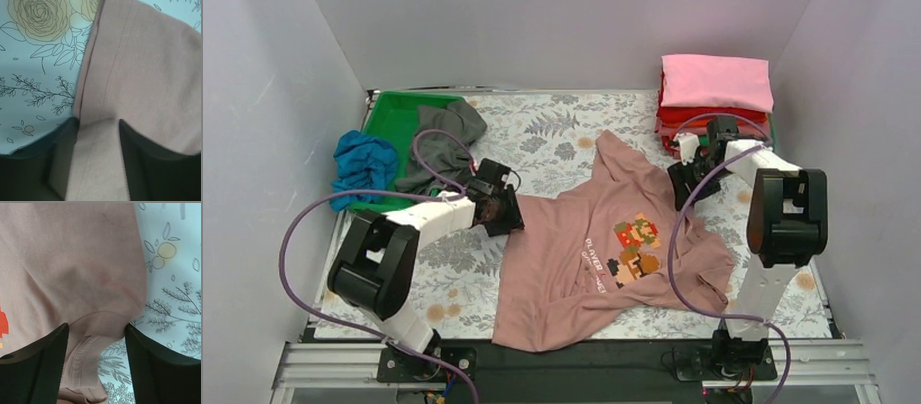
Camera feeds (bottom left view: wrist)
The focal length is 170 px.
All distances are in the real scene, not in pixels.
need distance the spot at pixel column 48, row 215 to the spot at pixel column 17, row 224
2.5 cm.
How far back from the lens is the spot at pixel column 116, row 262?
12.4 cm.
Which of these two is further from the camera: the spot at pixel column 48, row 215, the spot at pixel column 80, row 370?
The spot at pixel column 80, row 370.
